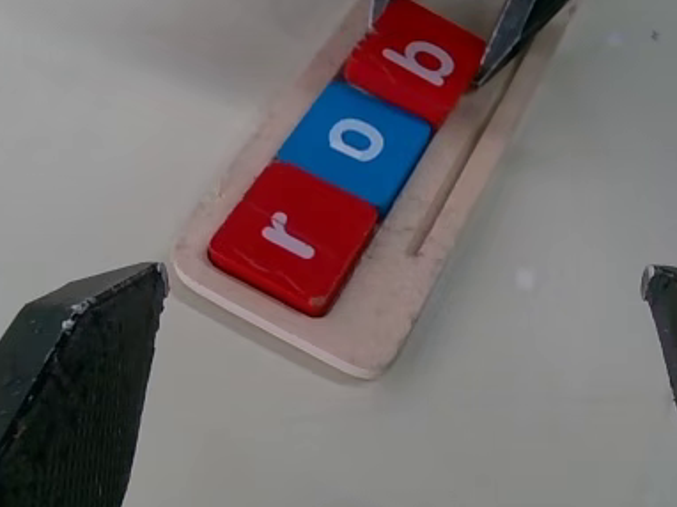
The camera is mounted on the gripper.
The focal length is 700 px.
> Width across the blue tile seen at (353, 140), please. [m]
~0.03 m.
> Width across the red tile seen at (298, 233), please. [m]
~0.03 m.
> What depth would a depth sensor at the camera report for the blue tile seen at (353, 140) (m)?
~0.18 m.
